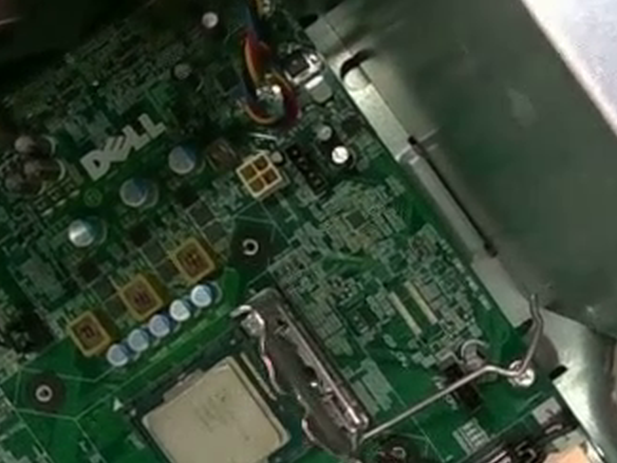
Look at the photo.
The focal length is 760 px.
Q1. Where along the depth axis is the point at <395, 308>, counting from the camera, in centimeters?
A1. about 22.1 cm

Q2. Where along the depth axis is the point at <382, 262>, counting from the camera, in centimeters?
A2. about 22.2 cm

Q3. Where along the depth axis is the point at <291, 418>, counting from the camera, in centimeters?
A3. about 22.0 cm

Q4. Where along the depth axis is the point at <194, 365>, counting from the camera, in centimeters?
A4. about 22.3 cm

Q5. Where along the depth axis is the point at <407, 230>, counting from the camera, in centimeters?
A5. about 22.2 cm

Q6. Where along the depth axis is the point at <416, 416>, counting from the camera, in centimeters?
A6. about 22.1 cm

